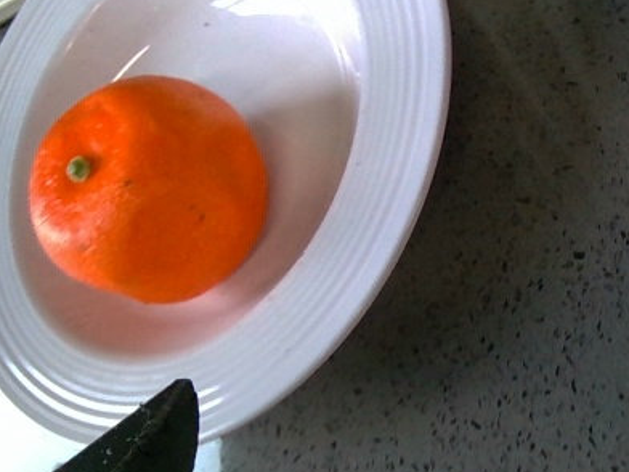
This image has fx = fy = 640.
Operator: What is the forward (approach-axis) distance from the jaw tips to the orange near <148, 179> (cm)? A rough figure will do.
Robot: Still 9 centimetres.
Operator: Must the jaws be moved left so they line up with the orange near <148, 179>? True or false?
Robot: True
